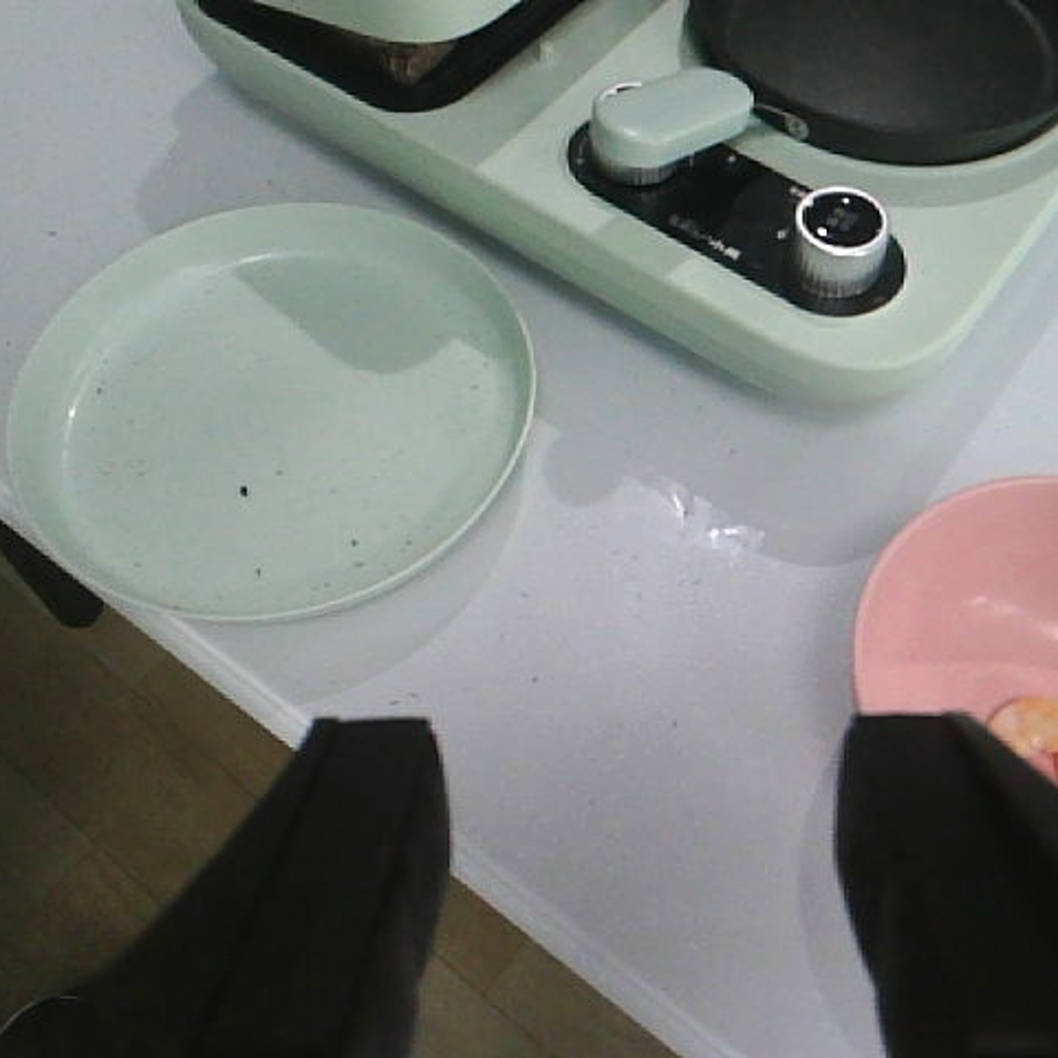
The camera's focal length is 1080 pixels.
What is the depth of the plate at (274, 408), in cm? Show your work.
Real size ≈ 18.2 cm
Edge pixels: (9, 432), (534, 392)
Apparent size = sqrt((534 - 9)^2 + (432 - 392)^2) = 527 px
Distance = focal length * real size / apparent size = 1080 * 18.2 / 527 = 37.3 cm
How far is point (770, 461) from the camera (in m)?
0.41
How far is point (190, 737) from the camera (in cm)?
114.8
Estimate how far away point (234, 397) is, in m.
0.41
